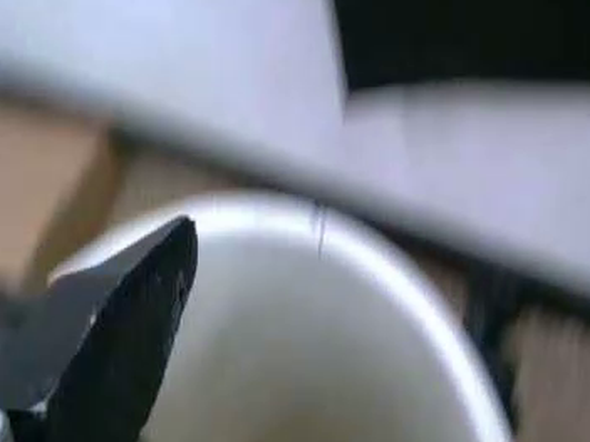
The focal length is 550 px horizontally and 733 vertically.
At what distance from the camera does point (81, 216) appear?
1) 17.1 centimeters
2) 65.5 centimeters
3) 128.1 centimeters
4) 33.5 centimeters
2
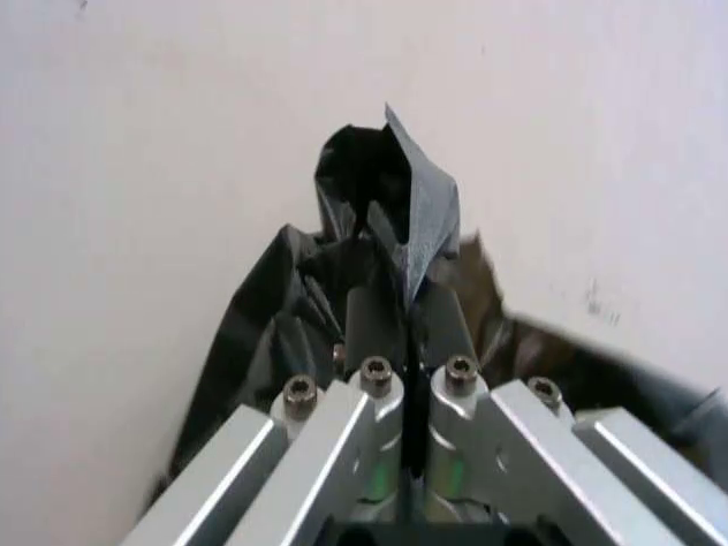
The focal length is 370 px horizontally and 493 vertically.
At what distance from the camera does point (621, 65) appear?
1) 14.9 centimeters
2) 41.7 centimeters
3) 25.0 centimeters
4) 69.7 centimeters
4
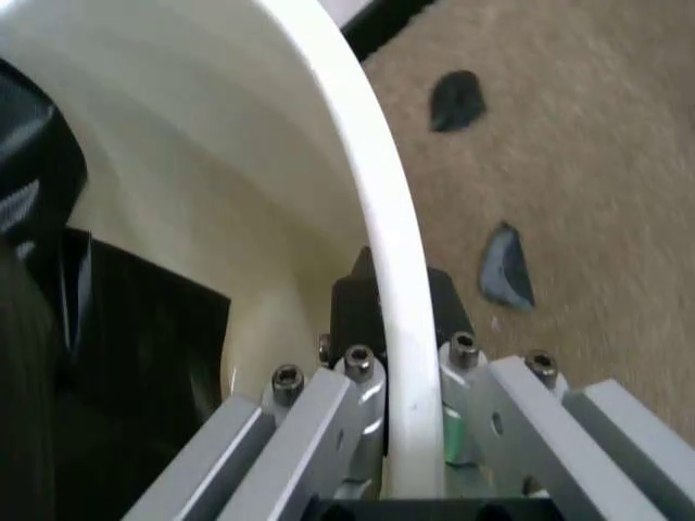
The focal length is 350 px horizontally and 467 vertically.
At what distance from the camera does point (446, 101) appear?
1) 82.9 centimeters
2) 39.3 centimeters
2
